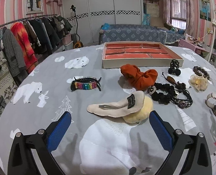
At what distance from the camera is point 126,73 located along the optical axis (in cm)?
21.2

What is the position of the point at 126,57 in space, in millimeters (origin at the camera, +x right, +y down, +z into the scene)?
(74, -123, 371)

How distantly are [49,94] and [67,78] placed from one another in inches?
3.40

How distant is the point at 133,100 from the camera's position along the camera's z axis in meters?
0.155

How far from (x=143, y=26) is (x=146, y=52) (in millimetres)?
3247

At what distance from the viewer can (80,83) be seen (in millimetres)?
238

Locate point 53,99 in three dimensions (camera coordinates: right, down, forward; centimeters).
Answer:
(-14.5, 3.3, 22.2)

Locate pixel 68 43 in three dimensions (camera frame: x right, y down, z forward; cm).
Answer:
(-126.7, -143.3, 263.1)

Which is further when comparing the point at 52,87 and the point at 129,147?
the point at 52,87

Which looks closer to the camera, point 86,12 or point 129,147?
point 129,147

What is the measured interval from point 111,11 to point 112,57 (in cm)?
338.7

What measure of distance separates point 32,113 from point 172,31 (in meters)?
3.142

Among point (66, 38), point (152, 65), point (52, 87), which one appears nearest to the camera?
point (52, 87)

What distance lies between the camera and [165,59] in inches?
11.11

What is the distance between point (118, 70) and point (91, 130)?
8.29 inches

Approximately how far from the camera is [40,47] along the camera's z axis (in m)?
1.256

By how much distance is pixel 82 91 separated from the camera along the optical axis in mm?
241

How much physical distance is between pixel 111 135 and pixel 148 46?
509mm

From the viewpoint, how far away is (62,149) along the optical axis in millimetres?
126

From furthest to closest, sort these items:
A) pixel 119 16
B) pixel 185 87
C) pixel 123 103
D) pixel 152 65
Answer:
pixel 119 16 → pixel 152 65 → pixel 185 87 → pixel 123 103

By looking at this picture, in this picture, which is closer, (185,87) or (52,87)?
(185,87)

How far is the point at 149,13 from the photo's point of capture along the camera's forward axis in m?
2.558

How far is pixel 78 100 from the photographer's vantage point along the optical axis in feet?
0.710
